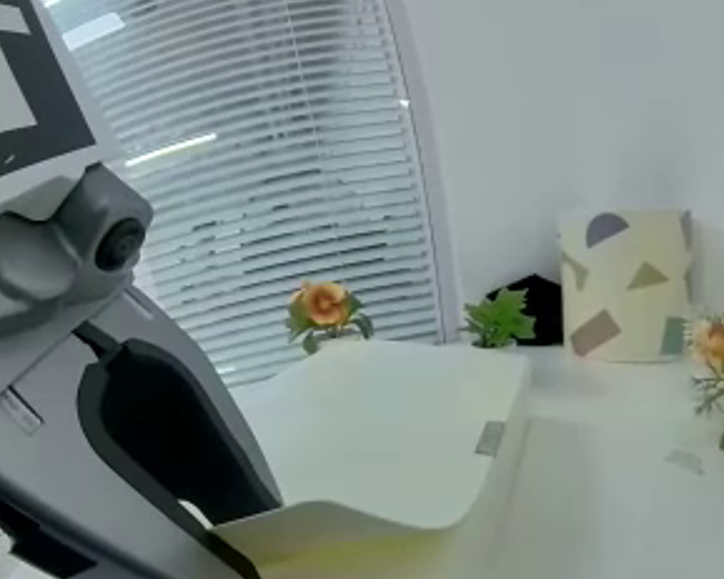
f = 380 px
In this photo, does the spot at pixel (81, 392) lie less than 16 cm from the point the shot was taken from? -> yep
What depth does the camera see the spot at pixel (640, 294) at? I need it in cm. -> That's 41.9 cm.
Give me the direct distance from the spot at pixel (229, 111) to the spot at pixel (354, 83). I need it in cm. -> Close to 20.9 cm.
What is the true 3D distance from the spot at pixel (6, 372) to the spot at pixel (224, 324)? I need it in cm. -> It's about 57.7 cm.
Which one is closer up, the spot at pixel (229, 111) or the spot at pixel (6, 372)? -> The spot at pixel (6, 372), by the look of it.
